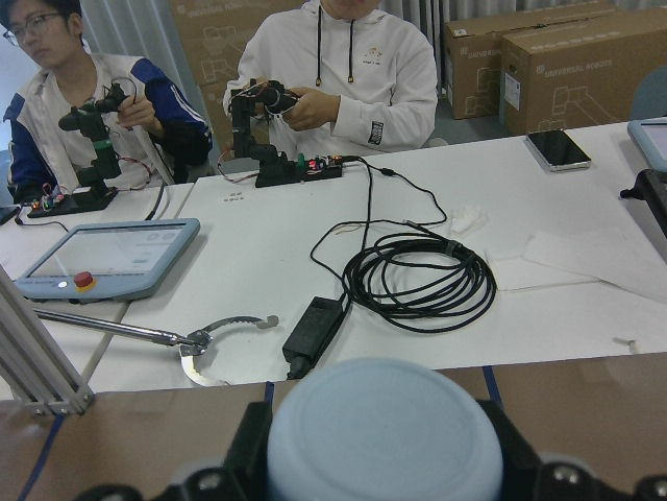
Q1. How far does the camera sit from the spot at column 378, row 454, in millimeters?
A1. It's roughly 110 mm from the lens.

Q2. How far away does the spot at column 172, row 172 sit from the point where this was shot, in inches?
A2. Its depth is about 56.7 in.

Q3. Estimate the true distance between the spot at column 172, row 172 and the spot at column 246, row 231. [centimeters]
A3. roughly 60.3 cm

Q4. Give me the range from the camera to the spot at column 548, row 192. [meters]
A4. I'd say 0.893 m.

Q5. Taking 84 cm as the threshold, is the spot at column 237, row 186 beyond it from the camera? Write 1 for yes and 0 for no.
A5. 1

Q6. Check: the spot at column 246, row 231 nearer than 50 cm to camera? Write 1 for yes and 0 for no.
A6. 0

